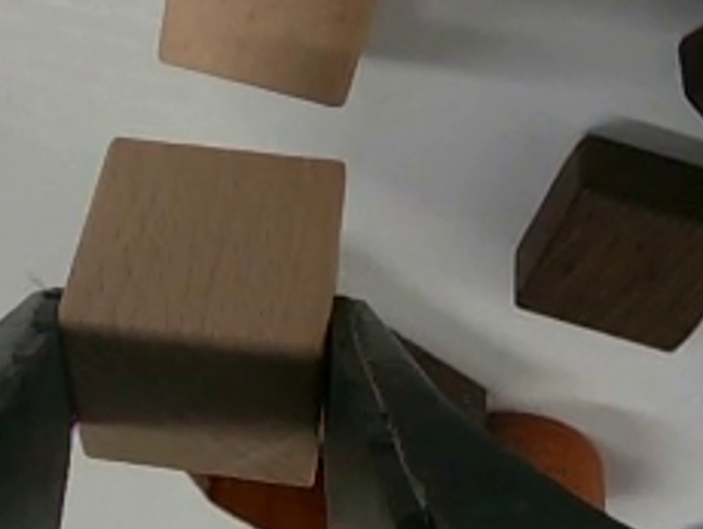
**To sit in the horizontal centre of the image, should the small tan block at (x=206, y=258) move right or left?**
Right

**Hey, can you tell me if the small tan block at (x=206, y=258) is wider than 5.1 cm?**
No

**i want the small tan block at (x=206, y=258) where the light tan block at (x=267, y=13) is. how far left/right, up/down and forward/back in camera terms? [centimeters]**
0.8 cm to the right, 3.3 cm up and 3.7 cm forward

